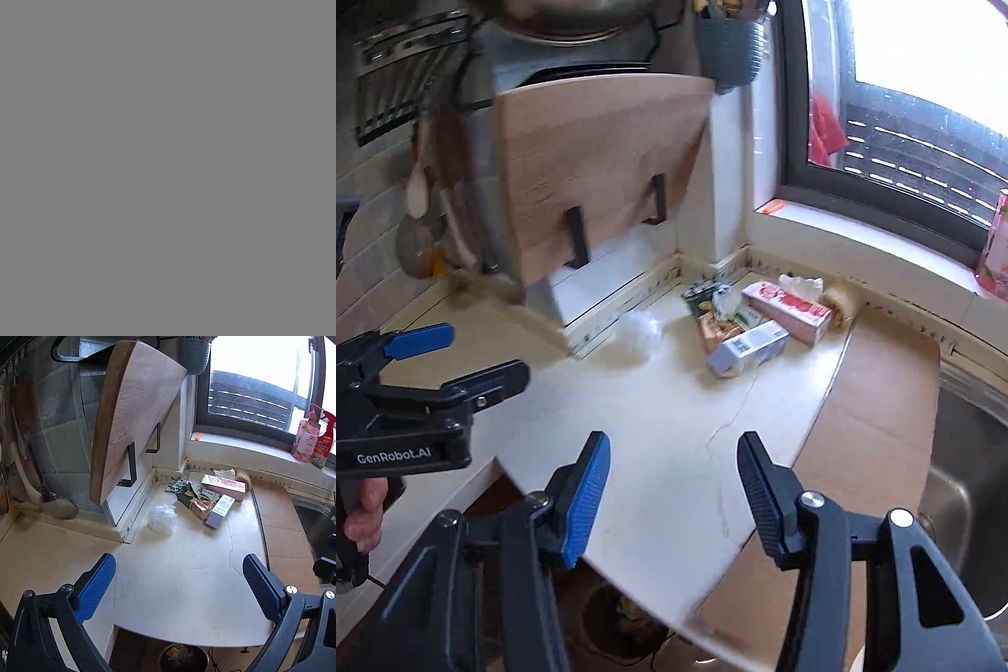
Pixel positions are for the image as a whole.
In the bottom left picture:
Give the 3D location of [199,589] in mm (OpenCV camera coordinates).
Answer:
(56, 156, 258)

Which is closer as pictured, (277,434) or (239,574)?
(239,574)

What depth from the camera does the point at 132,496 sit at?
39.2 cm

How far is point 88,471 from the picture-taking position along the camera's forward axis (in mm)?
223

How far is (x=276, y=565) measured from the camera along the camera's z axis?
26.8 cm

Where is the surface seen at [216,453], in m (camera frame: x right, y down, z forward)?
(0.164, -0.174, 0.512)

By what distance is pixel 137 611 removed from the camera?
0.231 meters

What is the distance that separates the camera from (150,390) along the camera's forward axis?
17.7 cm

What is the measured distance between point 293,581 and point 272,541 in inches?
4.38

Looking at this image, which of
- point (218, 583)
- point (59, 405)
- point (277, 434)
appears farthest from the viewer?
point (277, 434)

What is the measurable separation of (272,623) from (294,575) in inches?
4.84

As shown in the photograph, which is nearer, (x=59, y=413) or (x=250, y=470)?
(x=59, y=413)

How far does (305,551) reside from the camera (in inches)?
10.99

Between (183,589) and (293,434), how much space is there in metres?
0.728

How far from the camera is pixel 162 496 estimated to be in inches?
17.37

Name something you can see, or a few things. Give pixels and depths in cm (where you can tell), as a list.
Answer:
- pink tissue box (223, 488): 41.7 cm
- crumpled white plastic bag (162, 517): 33.9 cm
- small white-and-lilac carton (220, 511): 35.2 cm
- bin (184, 657)

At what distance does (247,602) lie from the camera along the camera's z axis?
0.229 m

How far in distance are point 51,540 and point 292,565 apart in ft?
1.986
